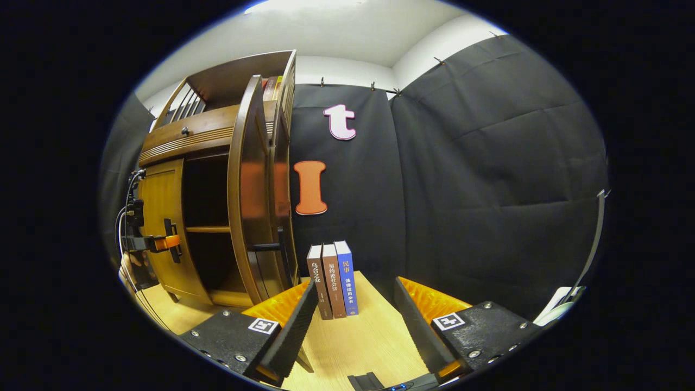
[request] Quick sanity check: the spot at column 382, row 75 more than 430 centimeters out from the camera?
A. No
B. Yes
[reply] A
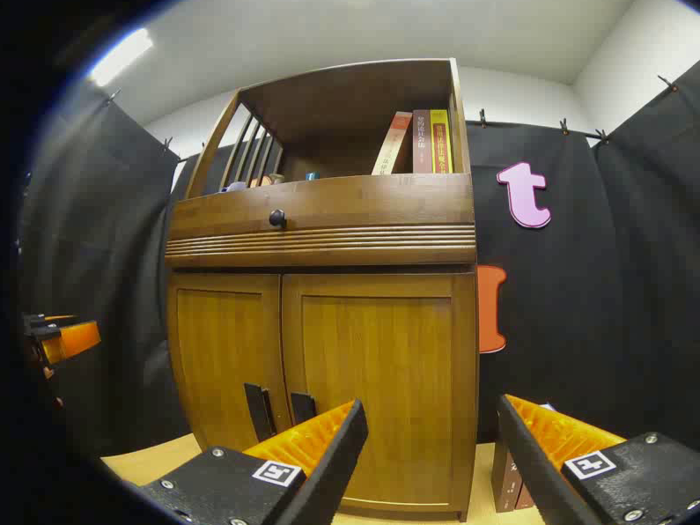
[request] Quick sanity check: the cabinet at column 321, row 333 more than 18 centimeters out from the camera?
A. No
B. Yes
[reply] B
